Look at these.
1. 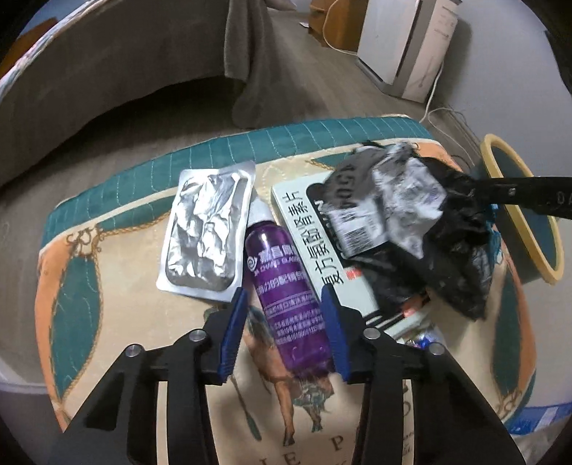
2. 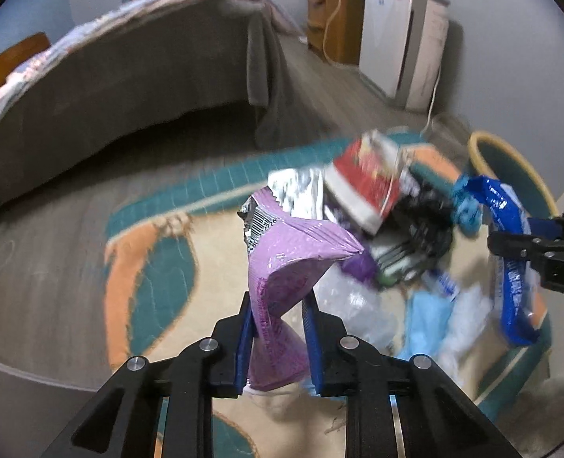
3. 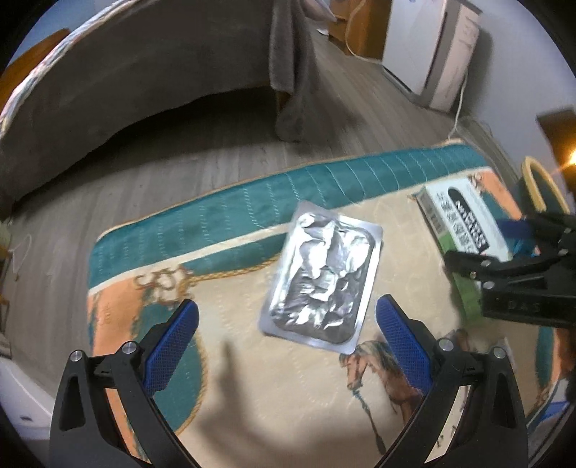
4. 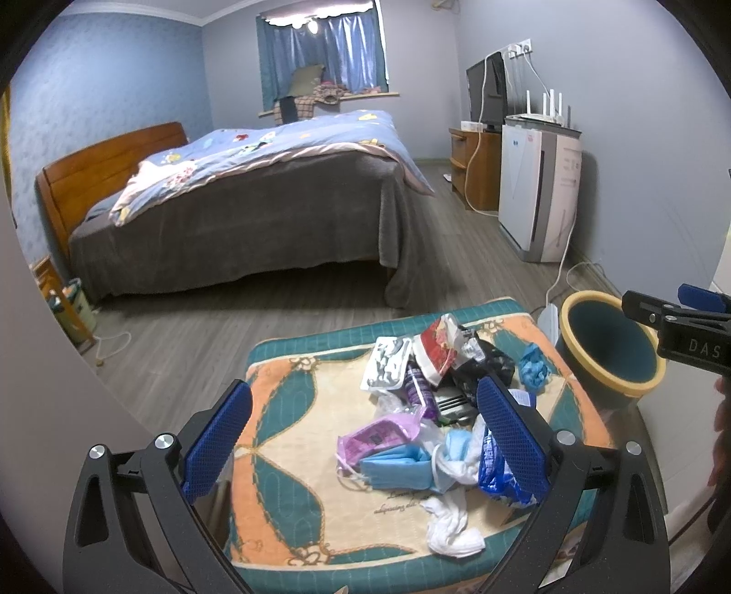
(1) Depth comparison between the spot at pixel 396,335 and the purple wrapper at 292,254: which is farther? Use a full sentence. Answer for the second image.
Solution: Between the spot at pixel 396,335 and the purple wrapper at 292,254, the object deeper in the scene is the spot at pixel 396,335.
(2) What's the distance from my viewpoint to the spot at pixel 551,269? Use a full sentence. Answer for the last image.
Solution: From where the picture was taken, the spot at pixel 551,269 is about 100 centimetres away.
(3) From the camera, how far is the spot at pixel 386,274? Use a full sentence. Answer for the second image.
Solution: The distance from the camera to the spot at pixel 386,274 comes out to 21 centimetres.
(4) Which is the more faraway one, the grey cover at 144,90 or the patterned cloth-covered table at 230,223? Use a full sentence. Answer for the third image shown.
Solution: Depth comparison of the grey cover at 144,90 and the patterned cloth-covered table at 230,223: the farther is the grey cover.
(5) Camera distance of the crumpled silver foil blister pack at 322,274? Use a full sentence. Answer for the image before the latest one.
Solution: From where the picture was taken, the crumpled silver foil blister pack at 322,274 is about 14 centimetres away.
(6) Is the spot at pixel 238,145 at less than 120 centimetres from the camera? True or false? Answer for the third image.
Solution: True.
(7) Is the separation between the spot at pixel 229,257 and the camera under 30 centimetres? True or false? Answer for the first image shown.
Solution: True.
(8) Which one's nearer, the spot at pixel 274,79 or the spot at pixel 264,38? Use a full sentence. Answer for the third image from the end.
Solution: Of the spot at pixel 274,79 and the spot at pixel 264,38, the shallower in depth is the spot at pixel 264,38.
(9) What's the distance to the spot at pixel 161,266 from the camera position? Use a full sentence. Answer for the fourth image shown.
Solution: By my estimate, the spot at pixel 161,266 is 97 centimetres from the camera.
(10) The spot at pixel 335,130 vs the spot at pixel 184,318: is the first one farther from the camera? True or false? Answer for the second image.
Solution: True.
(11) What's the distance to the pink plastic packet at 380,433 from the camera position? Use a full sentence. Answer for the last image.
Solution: The scene depth at the pink plastic packet at 380,433 is 29 centimetres.
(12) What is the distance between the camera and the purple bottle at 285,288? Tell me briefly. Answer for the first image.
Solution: The depth of the purple bottle at 285,288 is 12 centimetres.
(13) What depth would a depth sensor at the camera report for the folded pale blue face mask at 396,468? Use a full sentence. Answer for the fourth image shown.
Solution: The distance between the lens and the folded pale blue face mask at 396,468 is 26 centimetres.
